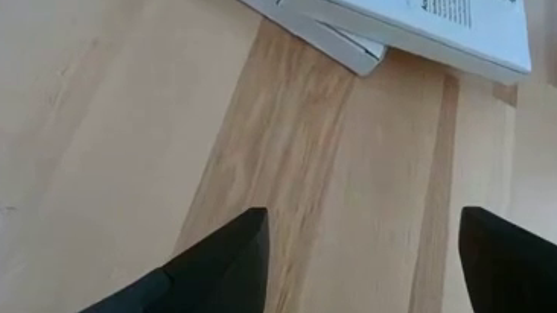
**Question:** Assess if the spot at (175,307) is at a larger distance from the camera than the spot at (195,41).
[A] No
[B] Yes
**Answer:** [A] No

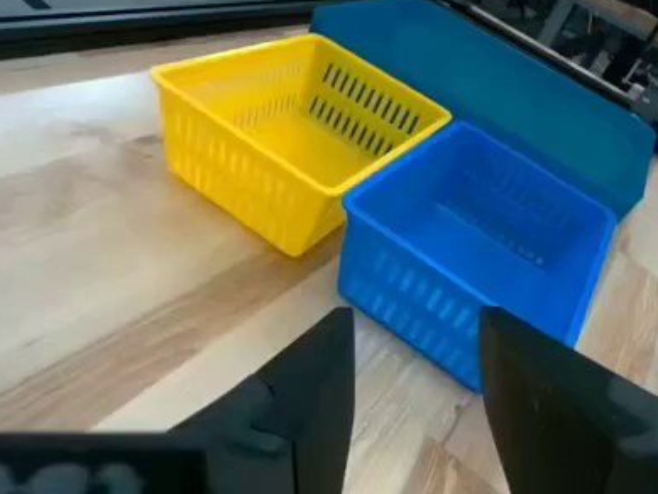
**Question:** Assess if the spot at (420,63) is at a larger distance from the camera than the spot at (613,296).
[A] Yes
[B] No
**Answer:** [A] Yes

